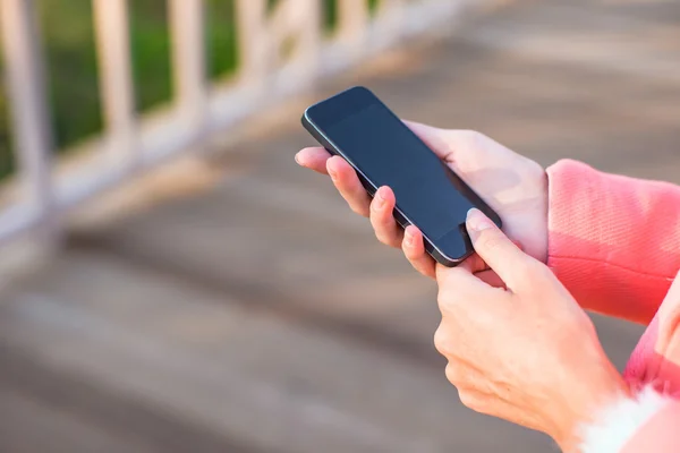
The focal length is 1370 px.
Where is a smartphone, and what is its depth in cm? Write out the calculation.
Pixel: (398, 170)
Endpoints: (325, 100), (473, 249)
Span in the image = √((473 - 325)² + (249 - 100)²) = 210 px
Physical span ≈ 12.0 cm
Distance = focal length × physical span / span in the image = 1370 × 12.0 / 210 = 78.3 cm
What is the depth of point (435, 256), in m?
0.745
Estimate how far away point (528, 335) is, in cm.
65.0
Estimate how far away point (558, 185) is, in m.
0.763
